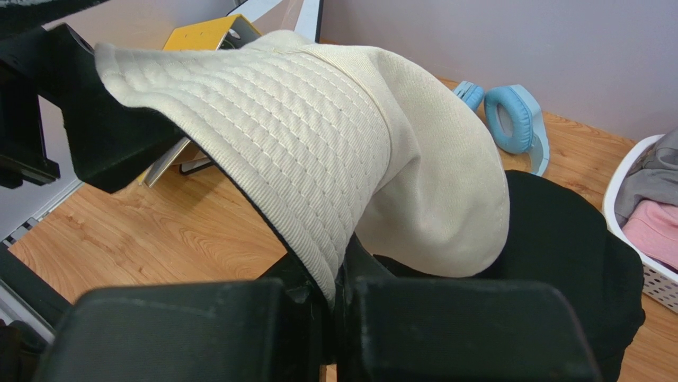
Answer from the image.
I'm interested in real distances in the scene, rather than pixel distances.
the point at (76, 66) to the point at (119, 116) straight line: 0.046 m
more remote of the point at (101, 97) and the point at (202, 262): The point at (202, 262)
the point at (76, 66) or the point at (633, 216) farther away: The point at (633, 216)
